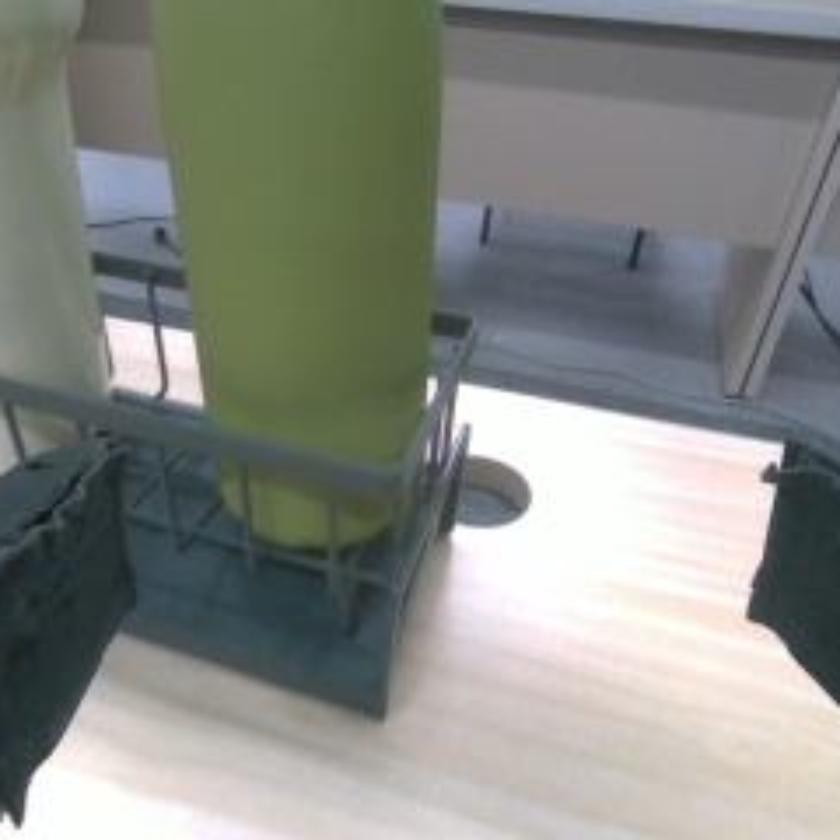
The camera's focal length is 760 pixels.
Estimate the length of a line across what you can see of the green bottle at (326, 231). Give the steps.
Real size ≈ 6.2 cm
Endpoints: (183, 231), (432, 231)
Size in pixels = 432 − 183 = 249 px
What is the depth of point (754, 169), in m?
1.326
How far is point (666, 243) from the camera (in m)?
2.236
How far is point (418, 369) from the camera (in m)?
0.217
